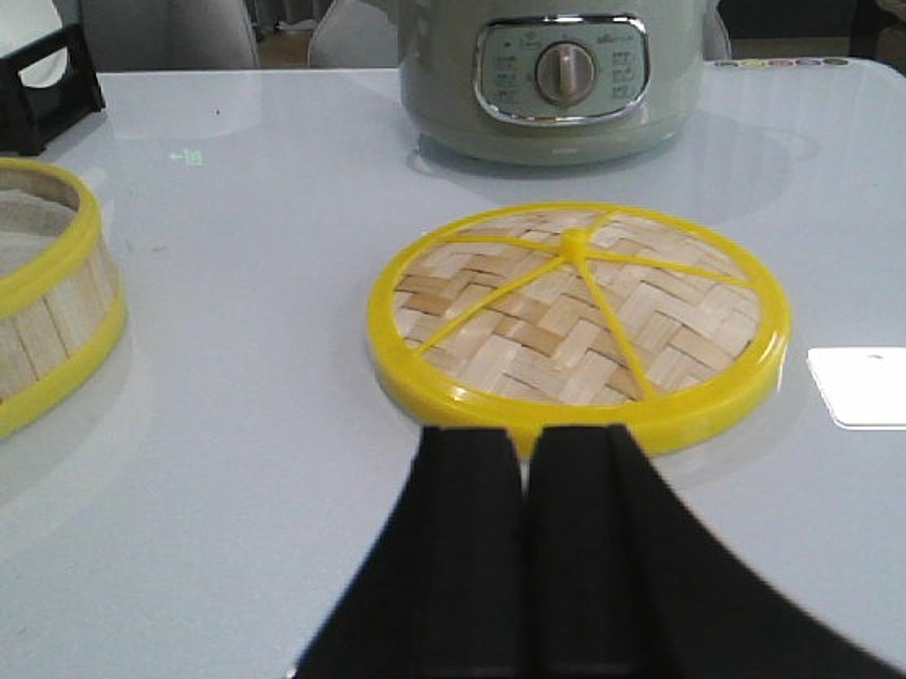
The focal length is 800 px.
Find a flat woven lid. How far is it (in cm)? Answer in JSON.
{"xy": [579, 318], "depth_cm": 38.6}
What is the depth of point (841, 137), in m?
0.674
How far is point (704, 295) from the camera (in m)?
0.410
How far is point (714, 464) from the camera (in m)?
0.348
